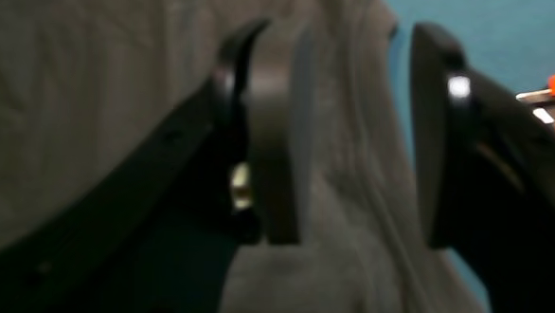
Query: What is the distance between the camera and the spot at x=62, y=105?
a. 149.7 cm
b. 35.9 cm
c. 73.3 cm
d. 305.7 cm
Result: b
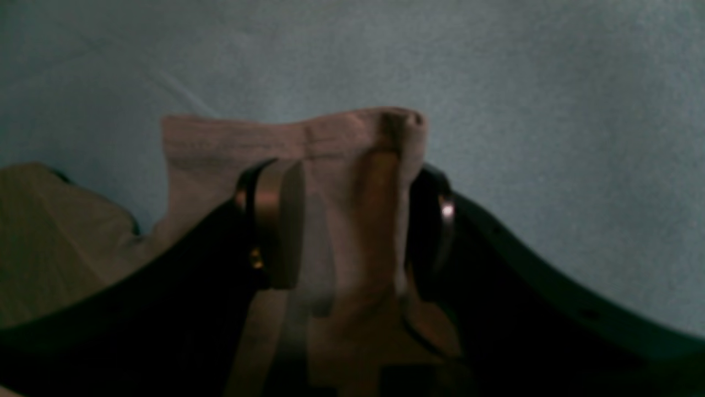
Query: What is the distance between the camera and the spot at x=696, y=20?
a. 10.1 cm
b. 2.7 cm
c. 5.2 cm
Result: a
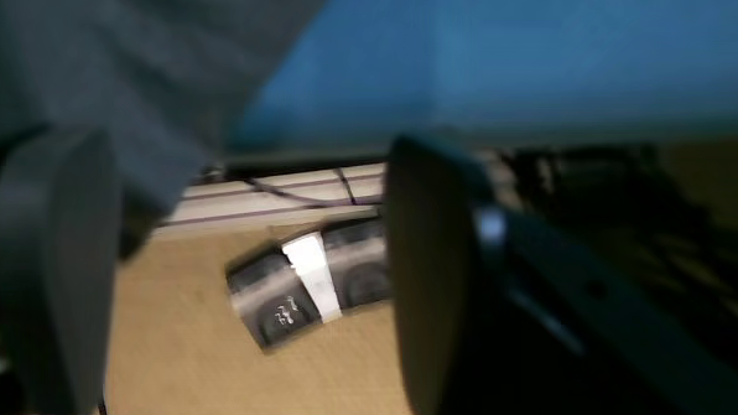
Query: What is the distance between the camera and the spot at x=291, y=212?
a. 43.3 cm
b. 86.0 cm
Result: b
